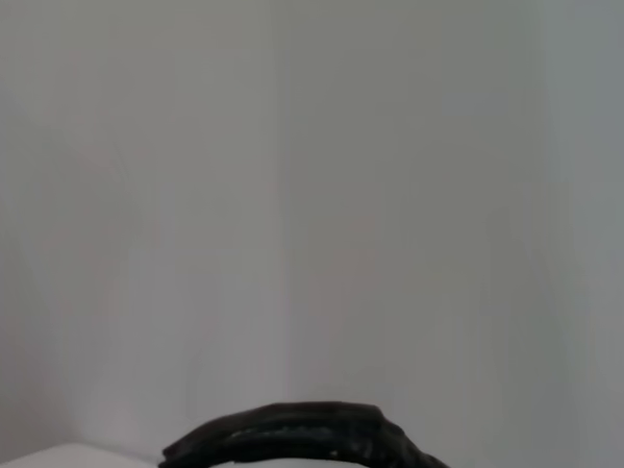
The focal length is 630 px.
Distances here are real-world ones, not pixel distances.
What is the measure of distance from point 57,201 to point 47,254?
8.3 centimetres

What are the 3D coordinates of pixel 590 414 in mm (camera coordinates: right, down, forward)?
(195, 127, 446)

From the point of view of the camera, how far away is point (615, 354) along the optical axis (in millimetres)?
432

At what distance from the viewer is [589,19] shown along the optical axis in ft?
1.347

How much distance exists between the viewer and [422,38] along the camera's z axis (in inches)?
19.30

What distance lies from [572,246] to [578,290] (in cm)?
3.1

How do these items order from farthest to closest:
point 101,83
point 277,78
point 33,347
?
1. point 33,347
2. point 101,83
3. point 277,78

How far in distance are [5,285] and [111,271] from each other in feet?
0.908

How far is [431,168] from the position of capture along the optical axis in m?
0.499

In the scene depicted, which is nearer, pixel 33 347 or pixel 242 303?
pixel 242 303

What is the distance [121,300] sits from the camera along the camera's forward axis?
77.8 cm

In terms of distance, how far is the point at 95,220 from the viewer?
79.3cm

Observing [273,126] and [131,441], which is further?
[131,441]

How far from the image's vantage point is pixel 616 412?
17.16 inches

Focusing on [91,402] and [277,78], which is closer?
[277,78]

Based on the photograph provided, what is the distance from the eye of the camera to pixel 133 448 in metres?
0.789

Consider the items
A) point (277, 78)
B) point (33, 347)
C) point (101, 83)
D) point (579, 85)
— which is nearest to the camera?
point (579, 85)

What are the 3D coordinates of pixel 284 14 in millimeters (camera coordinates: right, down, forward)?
(-24, -199, 573)

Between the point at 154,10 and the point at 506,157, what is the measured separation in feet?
1.400

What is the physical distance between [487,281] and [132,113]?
0.452 metres

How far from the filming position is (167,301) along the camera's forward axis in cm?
72.4

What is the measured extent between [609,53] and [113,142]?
0.550 metres

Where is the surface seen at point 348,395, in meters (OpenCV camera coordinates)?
(0.033, 0.147, 0.576)
